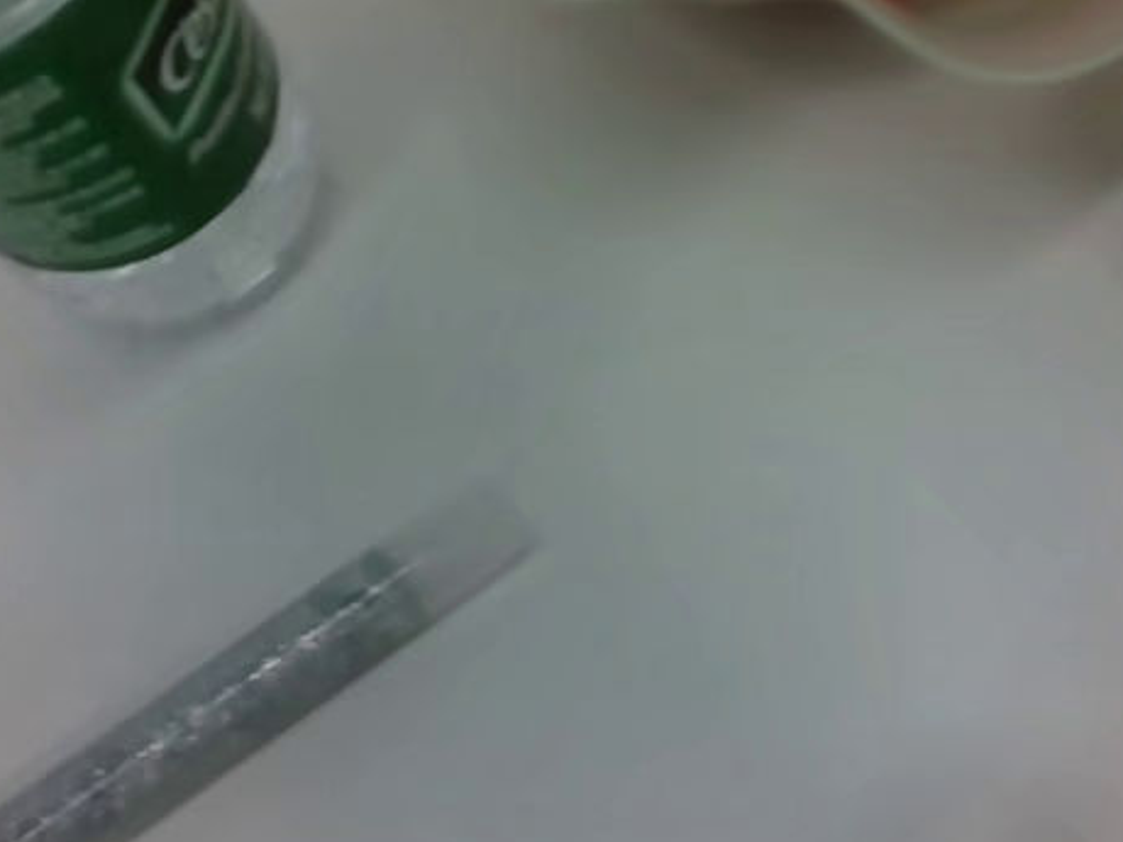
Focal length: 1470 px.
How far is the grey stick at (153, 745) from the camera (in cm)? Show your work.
Real size ~ 1.6 cm
Endpoints: (131, 713), (189, 798)
Size in pixels = sqrt((189 - 131)**2 + (798 - 713)**2) = 103 px
Depth = focal length * real size / size in pixels = 1470 * 1.6 / 103 = 22.8 cm
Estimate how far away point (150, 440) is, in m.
0.254
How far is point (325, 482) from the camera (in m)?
0.246
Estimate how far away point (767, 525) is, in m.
0.233
